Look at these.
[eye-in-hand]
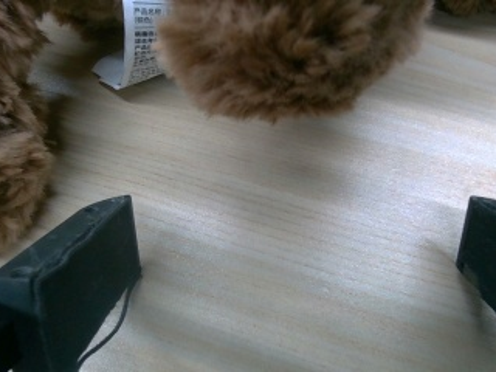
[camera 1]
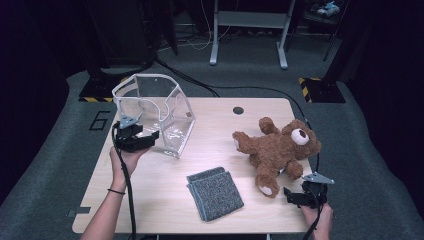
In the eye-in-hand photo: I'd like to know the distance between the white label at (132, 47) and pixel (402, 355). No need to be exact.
12 centimeters.

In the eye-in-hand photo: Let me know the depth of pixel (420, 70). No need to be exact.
13 centimeters.

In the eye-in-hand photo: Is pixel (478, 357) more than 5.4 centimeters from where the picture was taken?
Yes.

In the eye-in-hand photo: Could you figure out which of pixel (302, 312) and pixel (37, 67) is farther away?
Pixel (37, 67).

